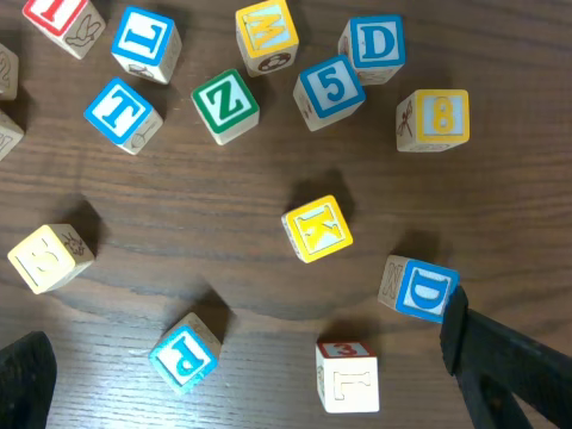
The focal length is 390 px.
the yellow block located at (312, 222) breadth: 3 centimeters
